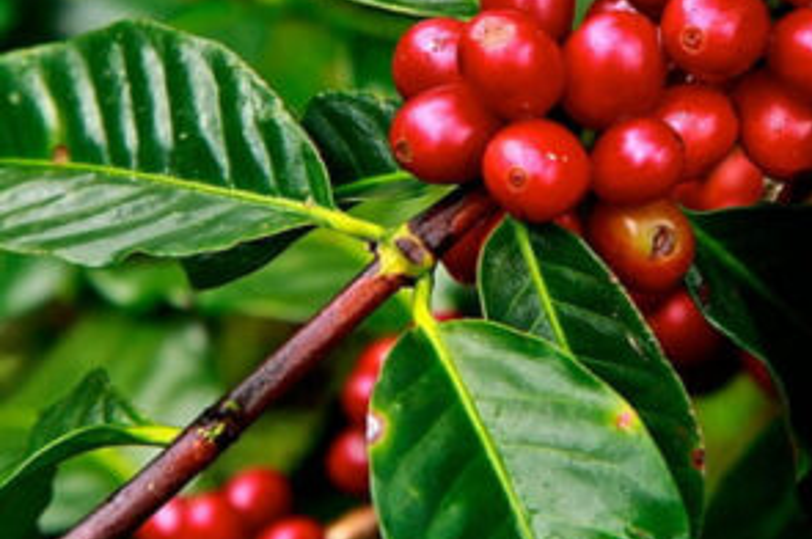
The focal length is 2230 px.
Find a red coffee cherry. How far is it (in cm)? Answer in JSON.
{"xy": [612, 70], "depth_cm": 29.0}
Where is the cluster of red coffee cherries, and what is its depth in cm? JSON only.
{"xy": [650, 50], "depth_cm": 29.3}
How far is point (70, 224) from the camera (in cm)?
30.2
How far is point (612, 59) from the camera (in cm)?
29.0
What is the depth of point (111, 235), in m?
0.298
